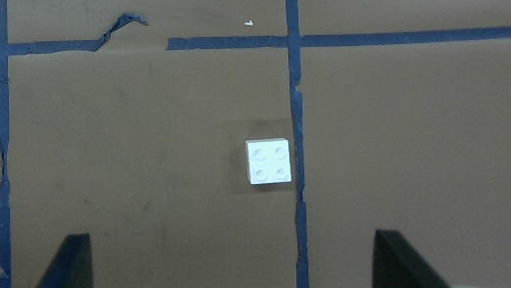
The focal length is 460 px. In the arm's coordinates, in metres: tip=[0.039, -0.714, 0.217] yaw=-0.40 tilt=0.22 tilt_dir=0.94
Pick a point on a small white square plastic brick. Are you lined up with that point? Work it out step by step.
Small white square plastic brick: at (267, 155)
Spot straight below the gripper: (199, 175)
Offset right in the picture ~ 0.052 m
Offset up in the picture ~ 0.016 m
Picture right, in the arm's axes = (cos(yaw), sin(yaw)) = (cos(-0.40), sin(-0.40)) = (0.921, -0.389)
Picture up, in the arm's axes = (-sin(yaw), cos(yaw)) = (0.389, 0.921)
Move = offset right * picture right + offset up * picture up = 0.052 * (0.921, -0.389) + 0.016 * (0.389, 0.921) = (0.054, -0.005) m
New position = tip + move = (0.039, -0.714) + (0.054, -0.005) = (0.093, -0.719) m
Length of the move = sqrt(0.054**2 + (-0.005)**2) = 0.054 m
Lined up (within 0.02 m)? 0.054 >= 0.02, so no
